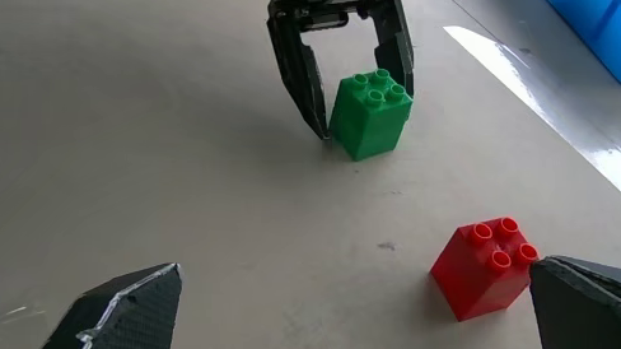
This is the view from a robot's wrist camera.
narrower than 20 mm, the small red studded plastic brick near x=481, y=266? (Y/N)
N

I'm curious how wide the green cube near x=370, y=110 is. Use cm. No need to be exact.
4 cm

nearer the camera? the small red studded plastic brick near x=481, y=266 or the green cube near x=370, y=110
The small red studded plastic brick

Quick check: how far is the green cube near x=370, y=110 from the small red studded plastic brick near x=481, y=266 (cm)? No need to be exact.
10 cm

